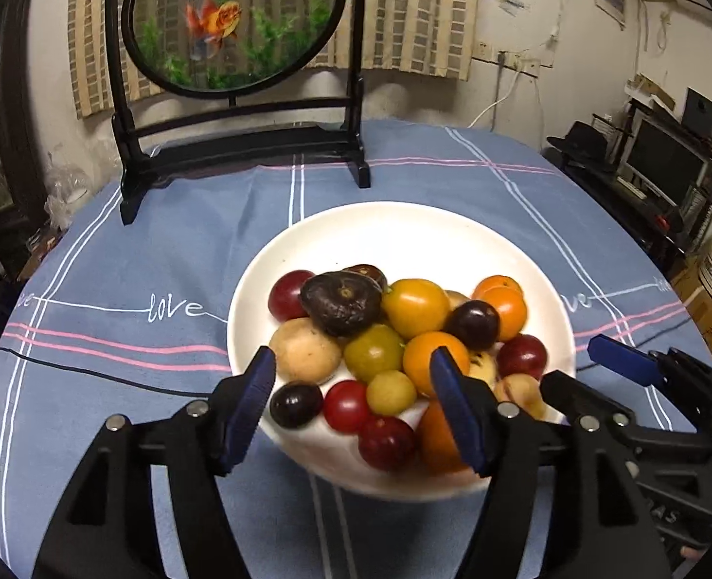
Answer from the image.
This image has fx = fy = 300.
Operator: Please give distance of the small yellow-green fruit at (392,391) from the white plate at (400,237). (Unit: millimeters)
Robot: 172mm
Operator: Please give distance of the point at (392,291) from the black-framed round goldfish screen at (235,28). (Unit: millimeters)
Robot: 376mm
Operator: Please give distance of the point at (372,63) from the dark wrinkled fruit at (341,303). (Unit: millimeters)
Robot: 927mm
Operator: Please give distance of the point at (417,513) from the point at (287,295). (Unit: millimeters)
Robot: 161mm
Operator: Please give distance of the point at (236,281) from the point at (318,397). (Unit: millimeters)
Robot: 142mm
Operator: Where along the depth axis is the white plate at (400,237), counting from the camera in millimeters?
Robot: 281mm
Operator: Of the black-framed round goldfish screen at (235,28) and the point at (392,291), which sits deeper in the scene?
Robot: the black-framed round goldfish screen at (235,28)
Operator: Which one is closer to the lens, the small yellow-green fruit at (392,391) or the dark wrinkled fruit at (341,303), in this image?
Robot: the small yellow-green fruit
